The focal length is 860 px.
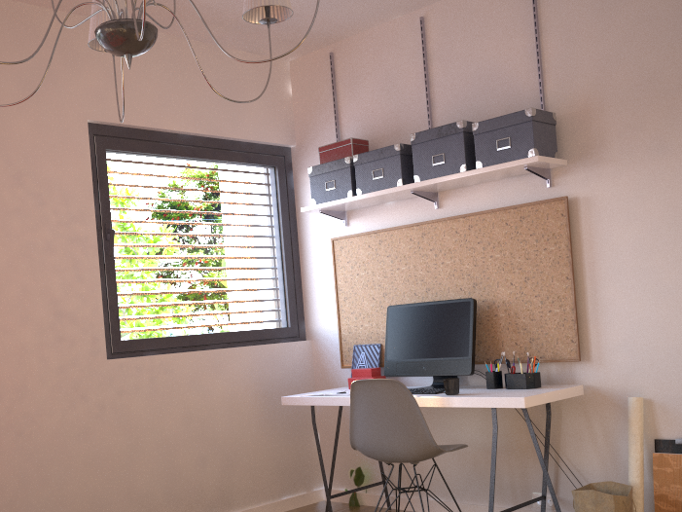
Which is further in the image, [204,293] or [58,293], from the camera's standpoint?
[204,293]

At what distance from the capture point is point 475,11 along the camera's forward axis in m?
4.86

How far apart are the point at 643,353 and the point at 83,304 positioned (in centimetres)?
282

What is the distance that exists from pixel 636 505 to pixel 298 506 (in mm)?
2174

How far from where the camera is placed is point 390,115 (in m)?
5.25

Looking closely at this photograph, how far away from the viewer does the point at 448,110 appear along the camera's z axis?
16.3 feet

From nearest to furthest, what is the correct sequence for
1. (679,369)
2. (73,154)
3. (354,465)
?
(679,369) < (73,154) < (354,465)

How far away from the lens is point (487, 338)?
472cm

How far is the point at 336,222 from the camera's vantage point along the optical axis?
5.54 m

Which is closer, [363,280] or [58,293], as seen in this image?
[58,293]

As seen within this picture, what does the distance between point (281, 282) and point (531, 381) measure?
1.92 metres

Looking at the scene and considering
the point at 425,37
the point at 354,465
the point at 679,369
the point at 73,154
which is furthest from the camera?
the point at 354,465

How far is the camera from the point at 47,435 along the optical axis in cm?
420

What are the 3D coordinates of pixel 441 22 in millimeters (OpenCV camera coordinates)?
(555, -1297, 5012)

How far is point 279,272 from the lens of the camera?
18.5ft

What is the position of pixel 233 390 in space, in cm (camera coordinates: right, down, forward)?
(-65, 81, 513)

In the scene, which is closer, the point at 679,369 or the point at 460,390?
the point at 679,369

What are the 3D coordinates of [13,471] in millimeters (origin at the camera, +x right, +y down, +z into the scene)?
(-1599, 1047, 4040)

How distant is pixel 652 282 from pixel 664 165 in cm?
54

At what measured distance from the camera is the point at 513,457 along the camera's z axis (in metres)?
4.66

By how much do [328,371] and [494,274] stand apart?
4.64ft

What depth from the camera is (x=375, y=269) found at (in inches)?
207

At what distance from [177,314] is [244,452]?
37.0 inches
